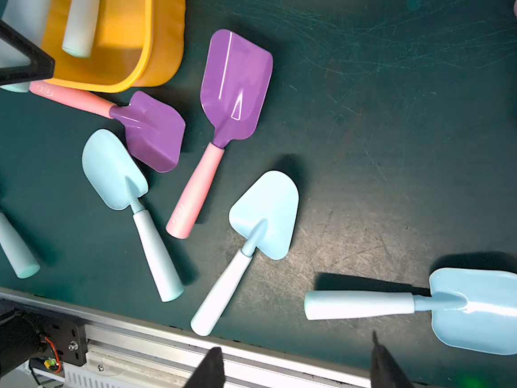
Which is it in the photo: is the purple pink-handled plastic shovel at pixel 238,72 to the left or to the right of the light blue shovel at pixel 486,307? left
is the claw on the left of the yellow box at pixel 121,44? Write 1 for yes and 0 for no. 0
Compared to the light blue shovel at pixel 486,307, is the purple pink-handled plastic shovel at pixel 238,72 down or up on screen? up
Moving the gripper 7 centimeters ahead, are its fingertips carried past the light blue shovel at pixel 486,307? Write 1 for yes and 0 for no. 0
In screen terms, is the yellow box at pixel 121,44 up or down from the light blue shovel at pixel 486,307? up
